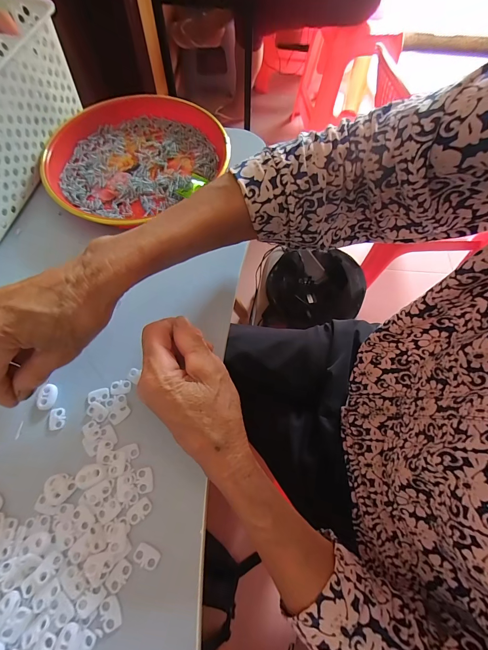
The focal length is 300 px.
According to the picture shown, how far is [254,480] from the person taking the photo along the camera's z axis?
0.213 m

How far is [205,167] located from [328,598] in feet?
1.448

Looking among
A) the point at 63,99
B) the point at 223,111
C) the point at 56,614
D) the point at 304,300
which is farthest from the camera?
the point at 223,111

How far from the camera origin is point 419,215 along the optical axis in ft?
0.770

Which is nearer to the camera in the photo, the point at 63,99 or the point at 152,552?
the point at 152,552

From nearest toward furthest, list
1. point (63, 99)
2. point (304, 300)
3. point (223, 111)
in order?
1. point (63, 99)
2. point (304, 300)
3. point (223, 111)

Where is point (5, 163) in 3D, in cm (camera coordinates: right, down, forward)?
(-25.7, -17.4, 32.6)

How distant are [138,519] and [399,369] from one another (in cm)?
28.5

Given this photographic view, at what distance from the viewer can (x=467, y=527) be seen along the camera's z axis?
7.83 inches

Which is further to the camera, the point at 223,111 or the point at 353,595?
the point at 223,111

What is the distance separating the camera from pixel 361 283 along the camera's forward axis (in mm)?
758

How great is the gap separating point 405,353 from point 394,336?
24mm

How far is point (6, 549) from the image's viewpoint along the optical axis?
215mm

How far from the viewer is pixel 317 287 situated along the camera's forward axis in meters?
0.774

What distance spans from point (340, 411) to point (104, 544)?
0.283m

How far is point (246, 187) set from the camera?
9.00 inches

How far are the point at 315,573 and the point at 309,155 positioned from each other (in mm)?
302

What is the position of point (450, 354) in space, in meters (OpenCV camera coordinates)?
(0.170, 0.024, 0.251)

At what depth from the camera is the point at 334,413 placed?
15.26 inches

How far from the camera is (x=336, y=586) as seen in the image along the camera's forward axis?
0.208 m

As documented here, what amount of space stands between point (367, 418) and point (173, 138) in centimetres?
43.7

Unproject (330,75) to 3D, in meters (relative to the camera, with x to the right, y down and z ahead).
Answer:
(0.375, -1.080, 1.309)

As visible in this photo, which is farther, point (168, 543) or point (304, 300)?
point (304, 300)
